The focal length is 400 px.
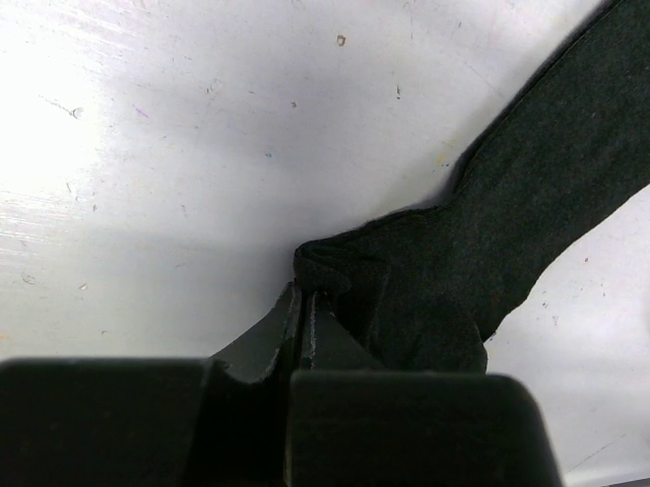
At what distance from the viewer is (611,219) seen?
0.198 metres

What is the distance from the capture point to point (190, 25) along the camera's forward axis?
0.102m

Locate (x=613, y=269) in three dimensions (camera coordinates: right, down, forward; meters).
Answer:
(0.163, 0.013, 0.220)

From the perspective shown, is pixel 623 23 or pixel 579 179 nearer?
pixel 623 23

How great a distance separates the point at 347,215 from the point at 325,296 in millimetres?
33

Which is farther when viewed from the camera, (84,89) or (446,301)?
(446,301)

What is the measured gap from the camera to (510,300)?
0.642 feet

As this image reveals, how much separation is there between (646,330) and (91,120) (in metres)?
0.341

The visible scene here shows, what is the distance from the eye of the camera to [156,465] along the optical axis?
0.097ft

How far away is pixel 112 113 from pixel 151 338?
0.080 metres

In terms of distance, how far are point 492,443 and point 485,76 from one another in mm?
136

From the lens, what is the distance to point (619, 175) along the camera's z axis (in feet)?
0.579

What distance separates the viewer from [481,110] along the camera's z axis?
14.2cm

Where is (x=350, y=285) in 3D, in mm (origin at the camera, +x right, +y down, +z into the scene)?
(10, 15, 152)

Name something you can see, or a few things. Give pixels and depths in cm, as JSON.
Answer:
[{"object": "black sock", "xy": [528, 194], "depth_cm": 16.5}]

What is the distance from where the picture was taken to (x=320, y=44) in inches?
4.49

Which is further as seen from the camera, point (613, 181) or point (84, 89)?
point (613, 181)

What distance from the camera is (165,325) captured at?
144 millimetres
